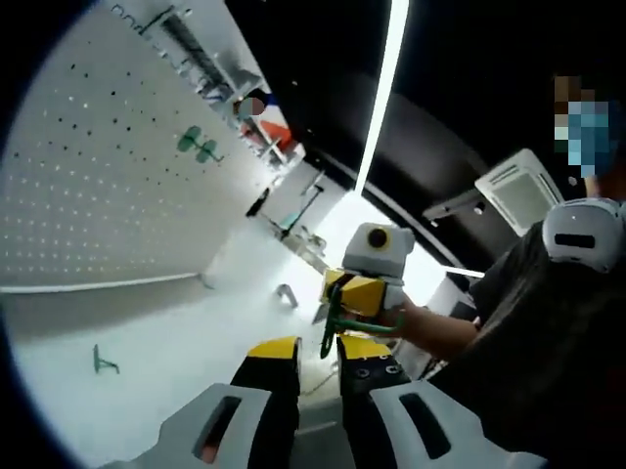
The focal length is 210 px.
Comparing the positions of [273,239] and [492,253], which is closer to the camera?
[273,239]

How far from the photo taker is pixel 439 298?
491.0 centimetres

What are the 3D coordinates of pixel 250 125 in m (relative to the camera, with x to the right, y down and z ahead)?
(-1.115, -1.946, 3.081)

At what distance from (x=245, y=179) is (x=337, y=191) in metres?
5.545

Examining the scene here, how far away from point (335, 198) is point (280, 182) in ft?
5.255

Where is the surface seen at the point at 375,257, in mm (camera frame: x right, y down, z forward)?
(67, 21, 228)

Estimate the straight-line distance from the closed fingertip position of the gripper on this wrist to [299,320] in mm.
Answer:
720

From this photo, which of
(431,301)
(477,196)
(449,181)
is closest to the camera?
(477,196)

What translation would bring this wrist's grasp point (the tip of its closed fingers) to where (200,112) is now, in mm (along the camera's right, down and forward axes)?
(-166, -234, 103)

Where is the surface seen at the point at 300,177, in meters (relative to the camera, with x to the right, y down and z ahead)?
(-0.403, -1.649, 5.427)

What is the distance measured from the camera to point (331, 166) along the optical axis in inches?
214.70

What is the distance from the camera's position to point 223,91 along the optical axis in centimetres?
218.4

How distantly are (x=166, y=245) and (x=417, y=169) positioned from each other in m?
3.618

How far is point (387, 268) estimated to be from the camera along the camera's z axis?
8.70 inches

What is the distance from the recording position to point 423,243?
4.978 meters

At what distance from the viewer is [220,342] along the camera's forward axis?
1.264 feet

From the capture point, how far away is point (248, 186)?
0.489m

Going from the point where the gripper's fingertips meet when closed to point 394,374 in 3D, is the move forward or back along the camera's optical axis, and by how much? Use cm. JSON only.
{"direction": "back", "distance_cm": 6.2}

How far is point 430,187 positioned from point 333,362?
11.814 feet

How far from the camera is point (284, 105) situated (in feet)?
11.425

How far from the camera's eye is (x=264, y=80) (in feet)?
9.078

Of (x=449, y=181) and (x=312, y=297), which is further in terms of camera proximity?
(x=449, y=181)

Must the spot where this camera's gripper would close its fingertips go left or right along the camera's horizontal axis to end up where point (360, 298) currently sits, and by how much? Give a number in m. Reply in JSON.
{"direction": "right", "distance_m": 0.029}

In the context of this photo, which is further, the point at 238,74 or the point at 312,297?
the point at 238,74

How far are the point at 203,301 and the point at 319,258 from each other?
2.970 metres

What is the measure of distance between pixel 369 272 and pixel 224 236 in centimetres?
45.3

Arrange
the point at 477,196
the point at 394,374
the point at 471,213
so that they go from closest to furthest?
the point at 394,374 < the point at 477,196 < the point at 471,213
